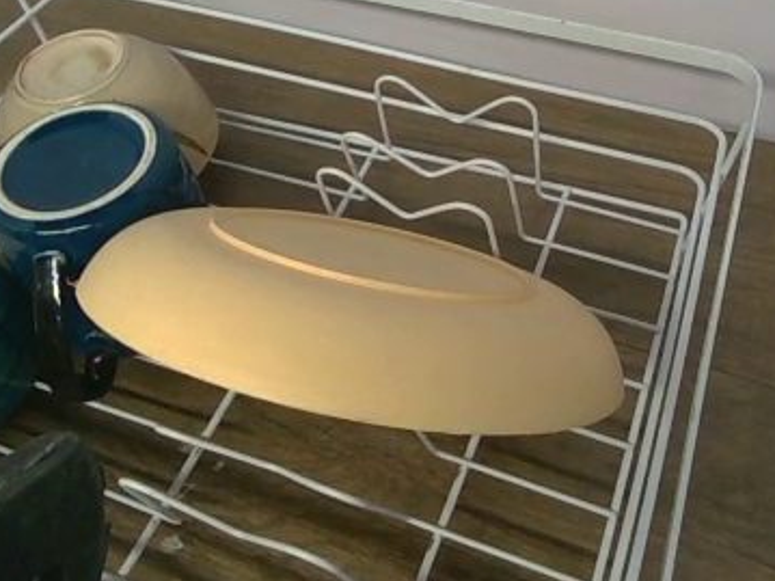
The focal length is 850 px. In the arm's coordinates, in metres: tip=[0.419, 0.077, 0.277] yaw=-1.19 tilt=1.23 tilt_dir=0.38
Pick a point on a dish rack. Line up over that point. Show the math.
Dish rack: pixel (540, 173)
Spot straight below the gripper: below the picture
Error right in the picture ≈ 0.041 m
Error up in the picture ≈ 0.302 m
Picture right, in the arm's axes = (cos(yaw), sin(yaw)) = (cos(-1.19), sin(-1.19)) = (0.372, -0.928)
Picture up, in the arm's axes = (-sin(yaw), cos(yaw)) = (0.928, 0.372)
Move = error right * picture right + error up * picture up = 0.041 * (0.372, -0.928) + 0.302 * (0.928, 0.372) = (0.296, 0.074) m
Goal = tip + move = (0.419, 0.077) + (0.296, 0.074) = (0.715, 0.151) m
Distance to move = sqrt(0.296^2 + 0.074^2) = 0.305 m
Lined up before the move (within 0.02 m)? 0.305 >= 0.02, so no
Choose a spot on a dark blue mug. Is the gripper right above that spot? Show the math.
Dark blue mug: pixel (85, 171)
Spot straight below the gripper: below the picture
Error right in the picture ≈ -0.159 m
Error up in the picture ≈ 0.207 m
Picture right, in the arm's axes = (cos(yaw), sin(yaw)) = (cos(-1.19), sin(-1.19)) = (0.372, -0.928)
Picture up, in the arm's axes = (-sin(yaw), cos(yaw)) = (0.928, 0.372)
Move = error right * picture right + error up * picture up = -0.159 * (0.372, -0.928) + 0.207 * (0.928, 0.372) = (0.133, 0.225) m
Goal = tip + move = (0.419, 0.077) + (0.133, 0.225) = (0.552, 0.302) m
Distance to move = sqrt(0.133^2 + 0.225^2) = 0.261 m
Lined up (within 0.02 m)? 0.261 >= 0.02, so no
